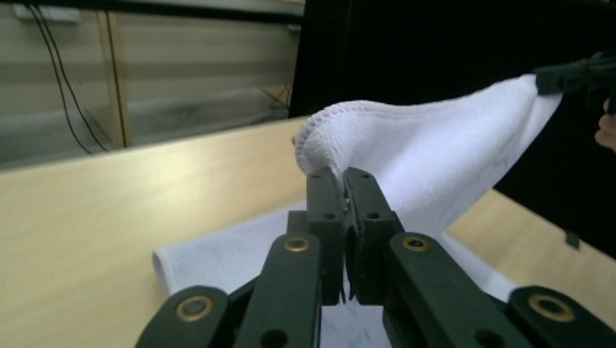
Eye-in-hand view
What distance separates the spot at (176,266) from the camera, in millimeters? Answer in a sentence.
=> Looking through the camera, the spot at (176,266) is about 321 millimeters away.
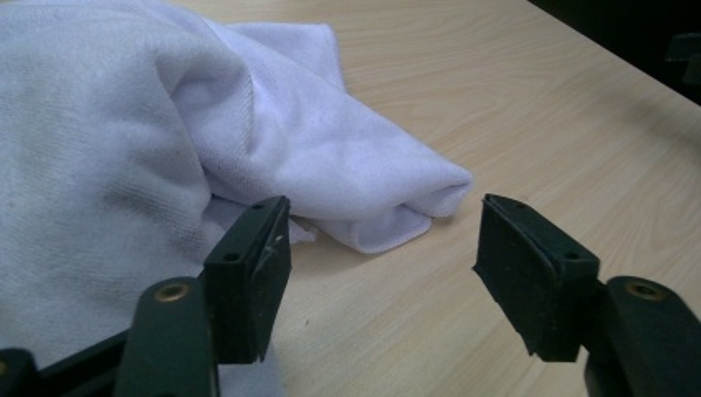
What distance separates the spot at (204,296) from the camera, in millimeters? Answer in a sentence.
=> Looking through the camera, the spot at (204,296) is about 63 millimeters away.
